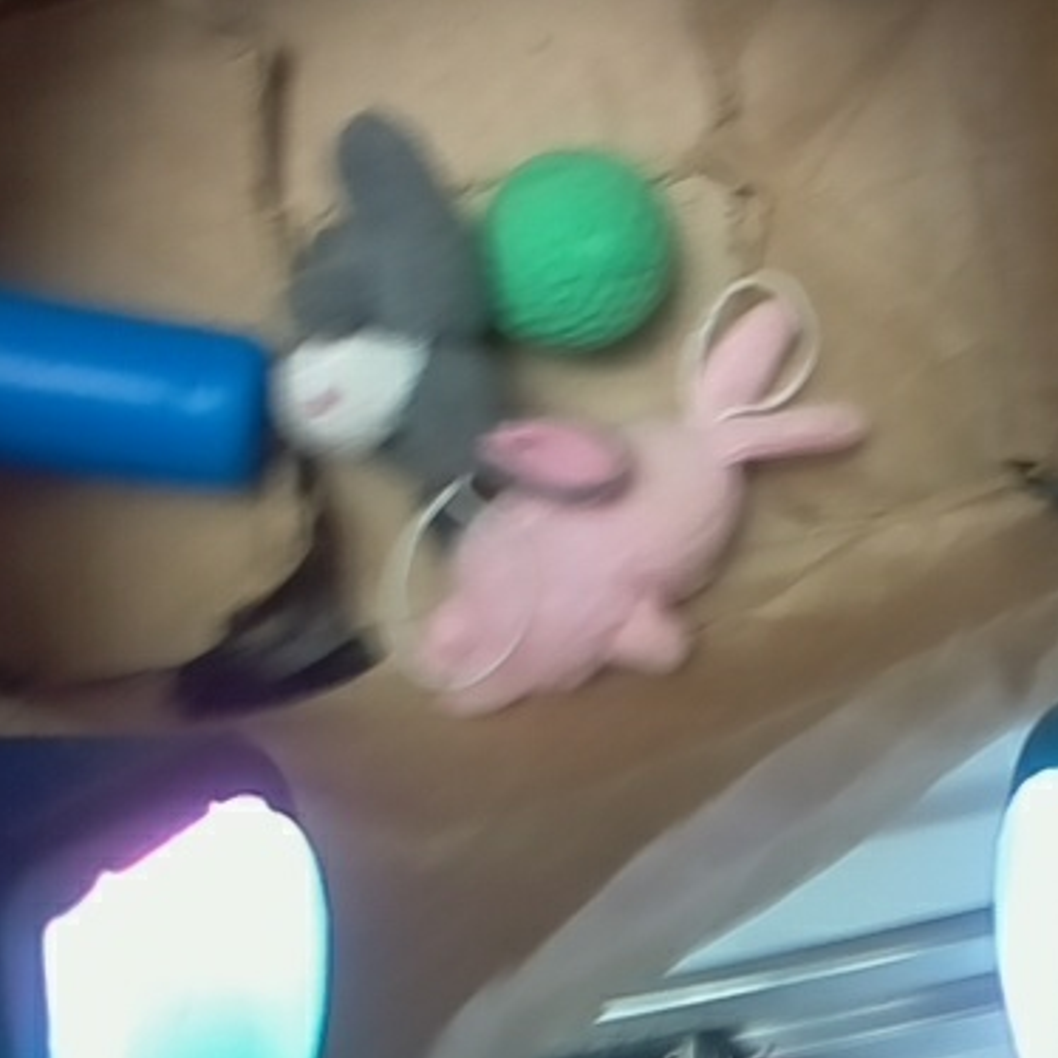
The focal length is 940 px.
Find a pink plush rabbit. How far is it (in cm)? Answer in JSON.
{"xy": [615, 521], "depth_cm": 18.9}
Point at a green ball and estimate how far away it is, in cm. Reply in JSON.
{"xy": [575, 224], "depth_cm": 18.6}
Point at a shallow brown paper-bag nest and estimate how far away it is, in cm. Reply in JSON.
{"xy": [954, 60], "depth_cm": 21.4}
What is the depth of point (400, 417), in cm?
17.4
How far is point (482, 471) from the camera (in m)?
0.18
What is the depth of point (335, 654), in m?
0.21
